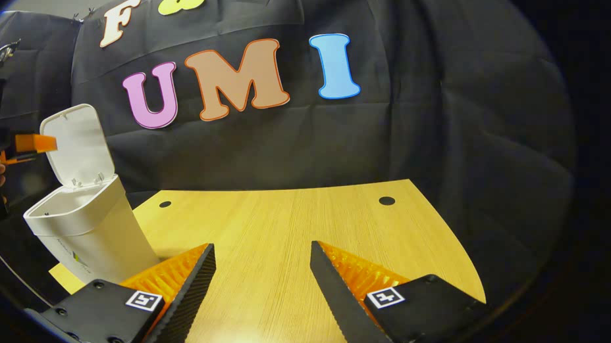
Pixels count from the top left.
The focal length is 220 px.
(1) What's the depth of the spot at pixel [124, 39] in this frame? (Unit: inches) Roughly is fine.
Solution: 22 in
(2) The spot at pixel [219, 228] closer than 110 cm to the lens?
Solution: yes
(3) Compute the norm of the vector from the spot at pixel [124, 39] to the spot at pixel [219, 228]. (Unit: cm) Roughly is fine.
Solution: 108 cm
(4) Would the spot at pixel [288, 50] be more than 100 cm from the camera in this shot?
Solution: no
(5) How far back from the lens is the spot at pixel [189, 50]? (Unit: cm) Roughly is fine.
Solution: 65 cm
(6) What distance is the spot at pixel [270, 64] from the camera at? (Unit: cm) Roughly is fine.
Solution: 71 cm
